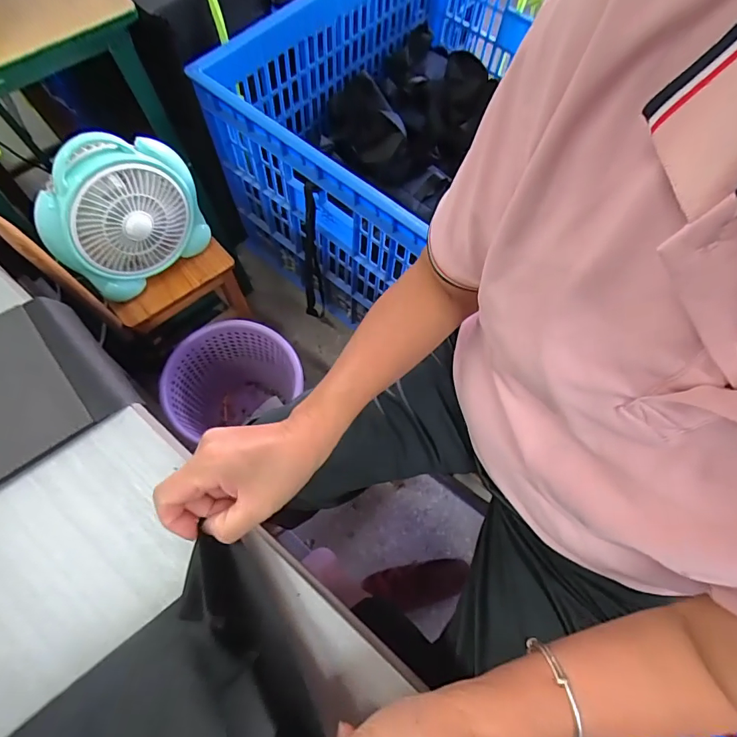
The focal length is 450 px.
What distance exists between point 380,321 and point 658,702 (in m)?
0.338

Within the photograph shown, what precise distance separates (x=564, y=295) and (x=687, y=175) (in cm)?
9.2

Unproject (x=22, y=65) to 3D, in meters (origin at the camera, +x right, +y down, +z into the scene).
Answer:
(-0.466, -0.409, 0.604)

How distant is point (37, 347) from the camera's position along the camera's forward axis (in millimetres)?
424

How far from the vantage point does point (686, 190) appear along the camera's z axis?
0.560 ft

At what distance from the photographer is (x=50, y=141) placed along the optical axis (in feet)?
4.224

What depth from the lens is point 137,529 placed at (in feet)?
1.232

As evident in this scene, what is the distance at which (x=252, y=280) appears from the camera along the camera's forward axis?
1355 mm

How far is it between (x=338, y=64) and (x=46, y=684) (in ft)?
4.052

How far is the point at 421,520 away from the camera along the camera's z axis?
3.553 ft

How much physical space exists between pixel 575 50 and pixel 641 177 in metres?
0.063

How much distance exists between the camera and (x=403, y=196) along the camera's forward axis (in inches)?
39.09

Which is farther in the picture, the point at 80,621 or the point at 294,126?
the point at 294,126

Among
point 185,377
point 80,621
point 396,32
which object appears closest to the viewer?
point 80,621

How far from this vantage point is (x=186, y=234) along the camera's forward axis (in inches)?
31.40

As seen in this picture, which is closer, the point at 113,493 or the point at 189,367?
the point at 113,493

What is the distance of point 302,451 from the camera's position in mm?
343

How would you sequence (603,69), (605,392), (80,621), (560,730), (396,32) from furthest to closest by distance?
(396,32), (80,621), (560,730), (605,392), (603,69)

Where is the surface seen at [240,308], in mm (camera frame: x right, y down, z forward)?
(-284, -133, 994)

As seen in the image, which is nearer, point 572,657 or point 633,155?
point 633,155

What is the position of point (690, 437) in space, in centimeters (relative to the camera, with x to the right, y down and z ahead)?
(17.3, 3.7, 24.0)

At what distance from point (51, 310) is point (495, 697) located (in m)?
0.513

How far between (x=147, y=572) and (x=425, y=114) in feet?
3.830
